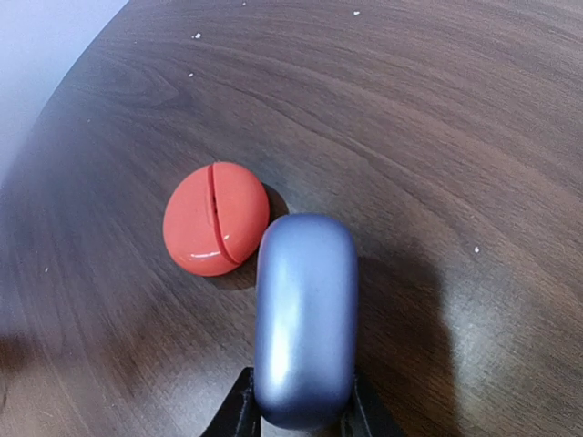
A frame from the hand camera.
> How far off is the spot at pixel (168, 278) from whoever took this picture? Tell me briefly.
About 0.143 metres from the camera.
> how much farther is the spot at pixel (221, 37) compared to the spot at pixel (396, 213)
Tell me briefly.
0.094 metres behind.
> Is the spot at pixel (468, 299) set back farther from the camera than the spot at pixel (190, 137)?
no
> Could you tell me how far apart the spot at pixel (396, 213) and the spot at pixel (190, 137) really are? Tell me briefly.
Best guess: 0.126 metres.
> What's the camera depth reading for the spot at pixel (249, 30)? Tell me briefly.
Estimated at 0.195 metres.
> Can you tell how far the spot at pixel (97, 178) is from the camera? Tell me briefly.
That's 0.205 metres.
